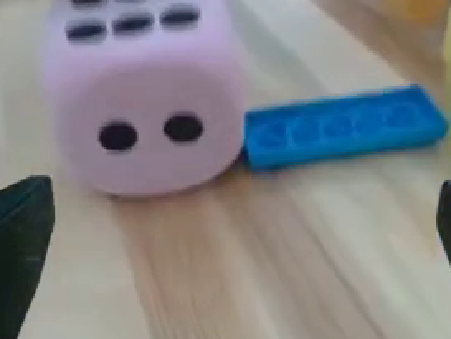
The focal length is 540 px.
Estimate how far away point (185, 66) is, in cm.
20.9
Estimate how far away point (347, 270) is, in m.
0.21
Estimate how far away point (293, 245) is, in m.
0.23
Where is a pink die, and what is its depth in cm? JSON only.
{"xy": [141, 57], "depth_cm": 20.7}
